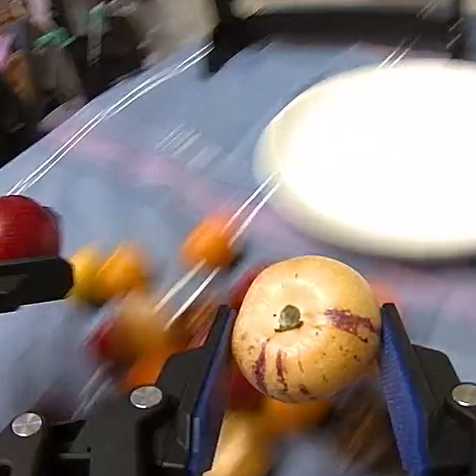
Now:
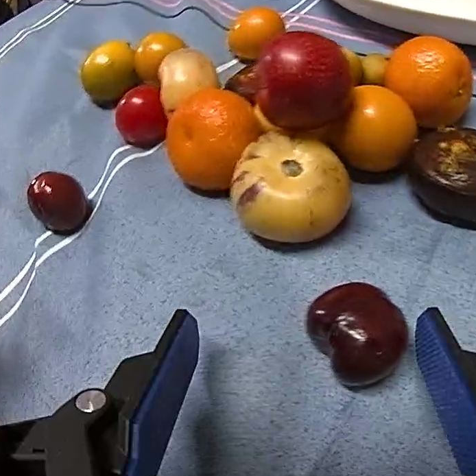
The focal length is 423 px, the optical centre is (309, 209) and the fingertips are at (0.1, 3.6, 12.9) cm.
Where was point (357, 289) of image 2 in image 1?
out of view
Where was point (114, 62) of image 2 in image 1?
[85, 279]
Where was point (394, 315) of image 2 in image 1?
out of view
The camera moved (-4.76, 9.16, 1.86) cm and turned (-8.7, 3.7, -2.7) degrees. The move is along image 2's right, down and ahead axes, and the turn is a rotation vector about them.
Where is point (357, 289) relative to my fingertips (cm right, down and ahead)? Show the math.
In image 1: out of view, so can't triangulate
Depth ≈ 12.8 cm
Right of the camera = (x - centre x) · depth / focal length = (357 - 309) · 12.8 / 423 = 1.5 cm
Down from the camera = (y - centre y) · depth / focal length = (289 - 209) · 12.8 / 423 = 2.4 cm
Offset = (right, down, depth) - fingertips = (1.5, 2.4, 12.8) - (0.1, 3.6, 12.9) = (1.4, -1.2, -0.1) cm
Between the fingers? maybe
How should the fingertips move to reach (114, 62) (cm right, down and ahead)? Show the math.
In image 1: (85, 279)
Lens distortion: too large to triangulate
Depth ≈ 23.3 cm
Right of the camera ≈ -12.2 cm
Down from the camera ≈ -9.2 cm
Offset = (right, down, depth) - fingertips = (-12.2, -9.2, 23.3) - (0.1, 3.6, 12.9) = (-12.3, -12.8, 10.4) cm
Between the fingers? no
